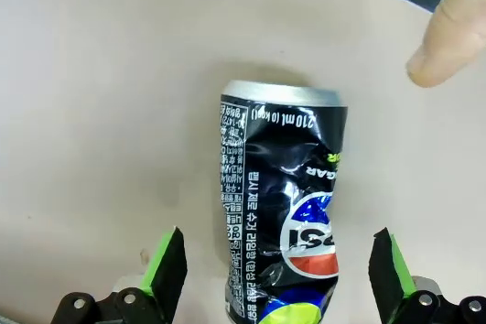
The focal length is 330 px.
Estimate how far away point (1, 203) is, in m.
0.144
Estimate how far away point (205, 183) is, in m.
0.161
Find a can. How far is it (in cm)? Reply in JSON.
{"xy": [282, 132], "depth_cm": 11.5}
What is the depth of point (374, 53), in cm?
15.8
